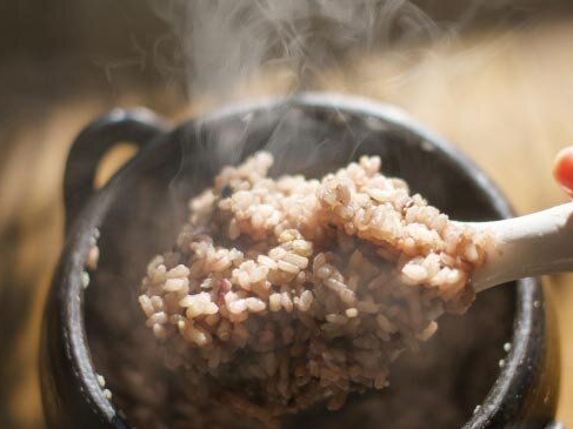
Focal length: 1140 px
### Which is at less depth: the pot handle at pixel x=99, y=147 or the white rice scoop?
the white rice scoop

